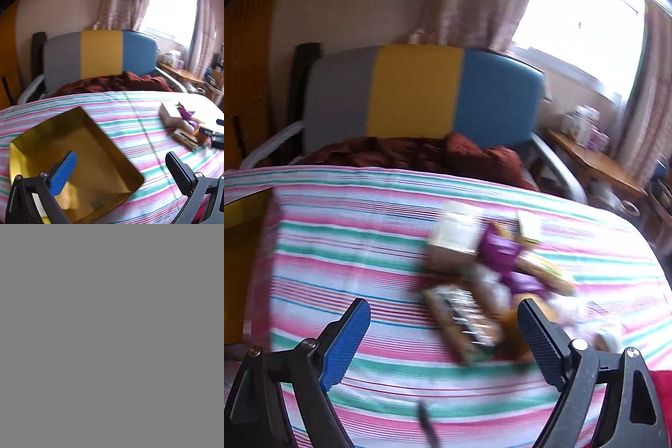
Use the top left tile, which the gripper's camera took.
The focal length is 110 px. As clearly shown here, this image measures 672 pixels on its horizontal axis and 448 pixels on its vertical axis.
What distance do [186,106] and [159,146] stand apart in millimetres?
358

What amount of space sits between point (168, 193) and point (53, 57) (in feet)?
3.77

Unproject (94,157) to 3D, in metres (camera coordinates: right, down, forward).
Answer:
(-0.048, 0.114, 0.251)

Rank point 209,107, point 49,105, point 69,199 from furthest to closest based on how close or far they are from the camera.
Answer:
point 209,107 → point 49,105 → point 69,199

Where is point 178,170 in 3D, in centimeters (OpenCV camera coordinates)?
(5.8, 5.0, 6.8)

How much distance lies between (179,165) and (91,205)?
20.1 cm

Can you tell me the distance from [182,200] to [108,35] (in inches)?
45.23

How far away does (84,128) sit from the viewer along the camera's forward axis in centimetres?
32.4

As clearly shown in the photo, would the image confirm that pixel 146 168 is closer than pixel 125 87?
Yes

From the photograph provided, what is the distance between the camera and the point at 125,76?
80.3 cm

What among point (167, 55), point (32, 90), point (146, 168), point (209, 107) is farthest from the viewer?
point (167, 55)

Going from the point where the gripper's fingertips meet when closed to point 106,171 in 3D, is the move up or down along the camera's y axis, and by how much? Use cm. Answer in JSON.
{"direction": "down", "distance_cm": 9.5}

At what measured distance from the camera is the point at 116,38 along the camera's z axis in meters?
0.81

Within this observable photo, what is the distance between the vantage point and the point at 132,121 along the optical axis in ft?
1.17

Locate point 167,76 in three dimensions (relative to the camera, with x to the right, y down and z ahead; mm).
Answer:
(510, -345, 863)

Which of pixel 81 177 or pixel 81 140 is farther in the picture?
pixel 81 140

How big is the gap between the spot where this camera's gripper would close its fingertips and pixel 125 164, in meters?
0.12

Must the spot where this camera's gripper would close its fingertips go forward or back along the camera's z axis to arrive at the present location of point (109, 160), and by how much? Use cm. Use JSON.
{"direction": "forward", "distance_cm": 11.8}

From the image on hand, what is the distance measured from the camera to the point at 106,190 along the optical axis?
0.611 feet

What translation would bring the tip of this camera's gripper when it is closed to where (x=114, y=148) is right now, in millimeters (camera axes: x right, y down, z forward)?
(-6, 39, 105)

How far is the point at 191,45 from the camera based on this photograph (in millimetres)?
1043

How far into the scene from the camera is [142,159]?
246 mm

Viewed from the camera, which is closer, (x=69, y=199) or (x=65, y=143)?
(x=69, y=199)

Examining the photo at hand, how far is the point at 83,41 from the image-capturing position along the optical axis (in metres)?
0.78

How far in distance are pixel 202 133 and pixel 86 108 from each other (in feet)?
1.26

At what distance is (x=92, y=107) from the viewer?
407 mm

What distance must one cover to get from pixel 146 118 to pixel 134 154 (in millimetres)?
161
